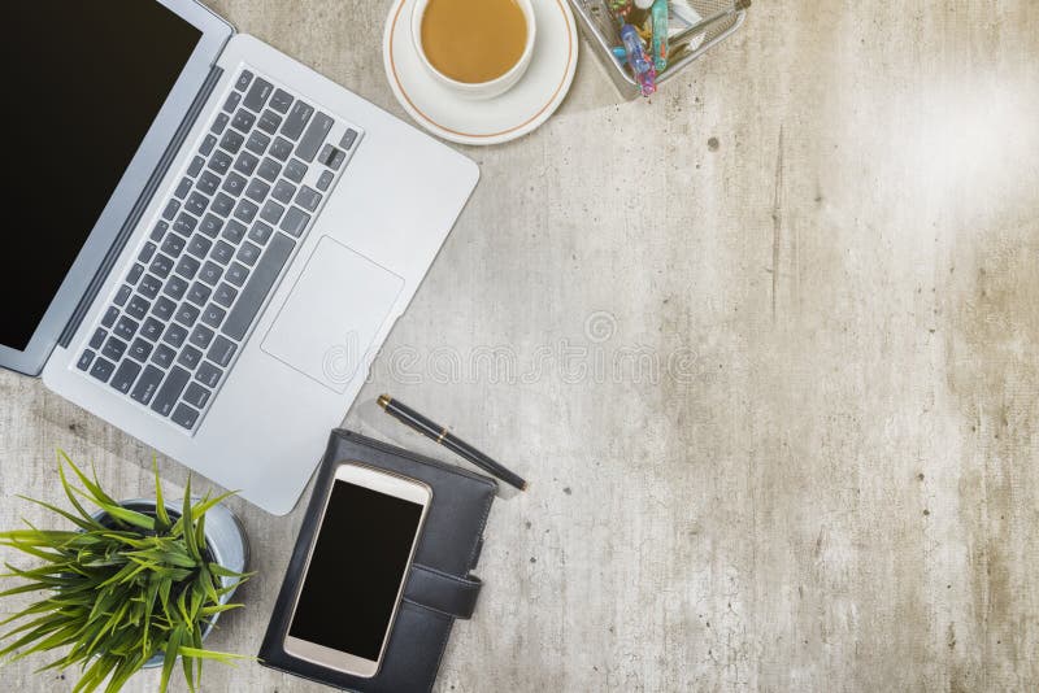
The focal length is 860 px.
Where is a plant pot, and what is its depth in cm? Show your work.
Pixel: (216, 545)
Edges: (179, 500), (230, 600)
Apparent size = sqrt((230 - 179)**2 + (600 - 500)**2) = 112 px
Actual size ~ 8.7 cm
Depth = focal length * actual size / apparent size = 860 * 8.7 / 112 = 66.8 cm
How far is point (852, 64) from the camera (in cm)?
71.2
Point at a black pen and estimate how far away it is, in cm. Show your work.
Pixel: (448, 440)
Edges: (379, 397), (526, 488)
Apparent size = sqrt((526 - 379)**2 + (488 - 397)**2) = 173 px
Actual size ~ 14.2 cm
Depth = focal length * actual size / apparent size = 860 * 14.2 / 173 = 70.6 cm
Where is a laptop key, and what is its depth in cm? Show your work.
Pixel: (257, 287)
Edges: (230, 338), (286, 238)
Apparent size = sqrt((286 - 230)**2 + (338 - 238)**2) = 115 px
Actual size ~ 9.0 cm
Depth = focal length * actual size / apparent size = 860 * 9.0 / 115 = 67.3 cm
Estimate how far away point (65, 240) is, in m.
0.642
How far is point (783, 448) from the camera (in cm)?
71.6
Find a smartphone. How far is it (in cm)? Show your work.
Pixel: (357, 569)
Edges: (326, 665), (386, 473)
Apparent size = sqrt((386 - 326)**2 + (665 - 473)**2) = 201 px
Actual size ~ 15.8 cm
Depth = focal length * actual size / apparent size = 860 * 15.8 / 201 = 67.6 cm
